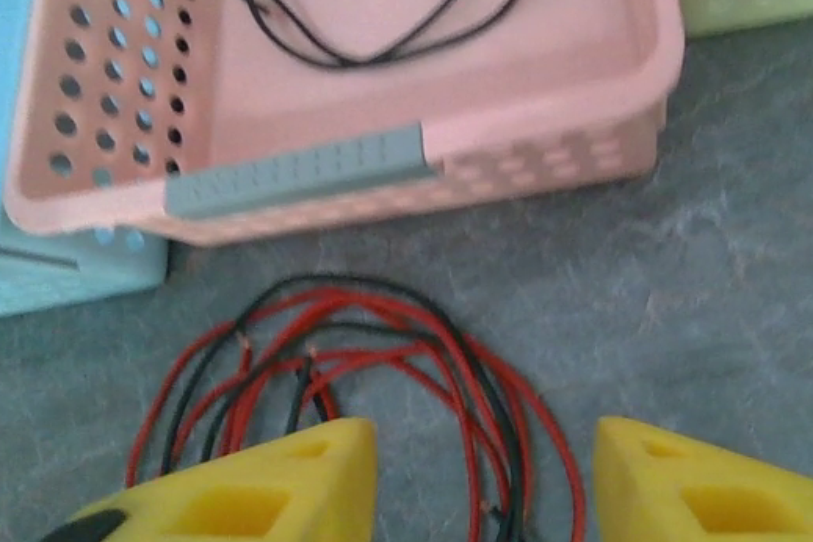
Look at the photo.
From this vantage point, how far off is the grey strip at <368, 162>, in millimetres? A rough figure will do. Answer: Approx. 155 mm.
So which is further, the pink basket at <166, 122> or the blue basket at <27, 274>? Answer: The pink basket.
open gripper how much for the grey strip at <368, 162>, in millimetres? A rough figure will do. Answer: Approx. 12 mm.
